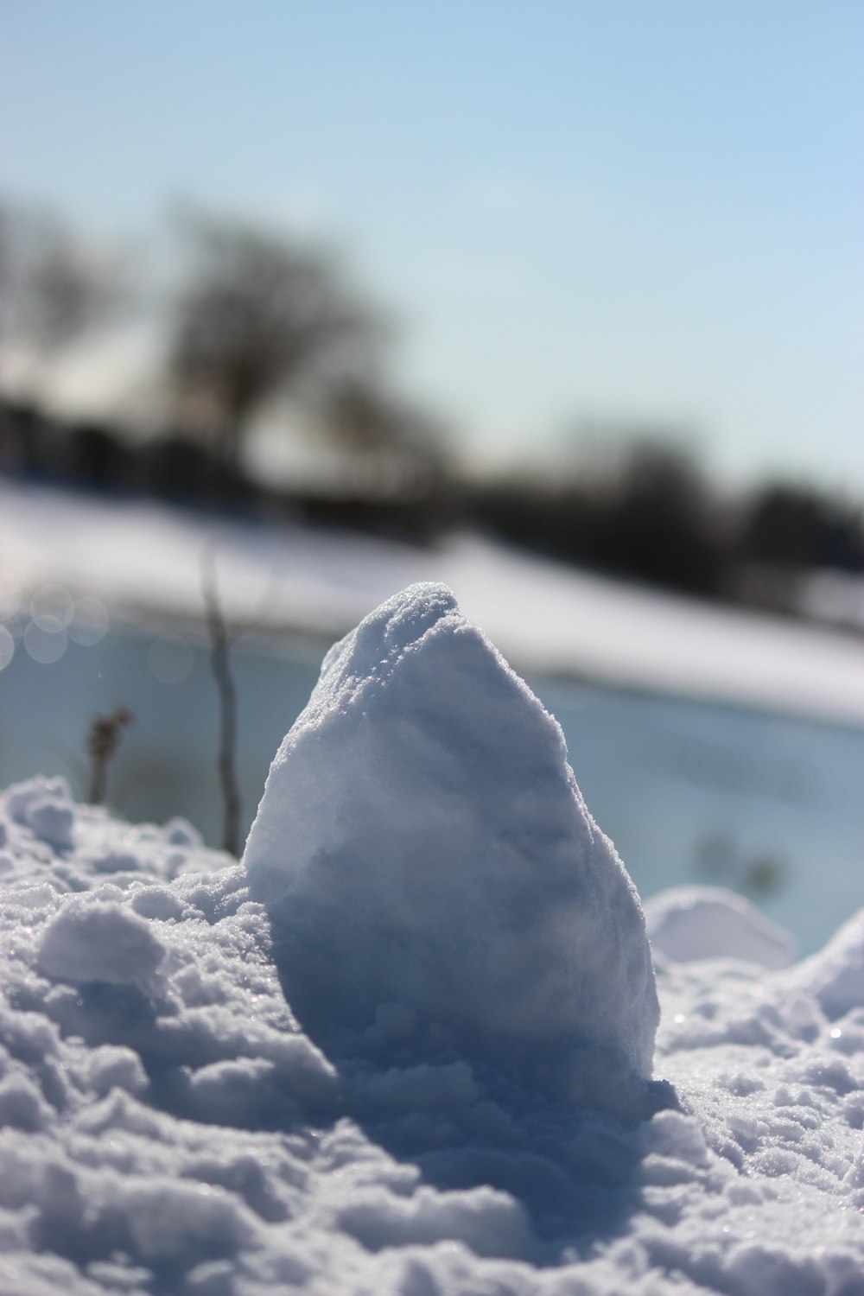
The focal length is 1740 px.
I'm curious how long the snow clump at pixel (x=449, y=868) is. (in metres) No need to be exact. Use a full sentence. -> The object referred to as the snow clump at pixel (x=449, y=868) is roughly 0.17 m long.
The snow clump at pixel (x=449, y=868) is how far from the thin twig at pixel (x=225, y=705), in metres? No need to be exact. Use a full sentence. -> The segment joining the thin twig at pixel (x=225, y=705) and the snow clump at pixel (x=449, y=868) has a length of 0.37 m.
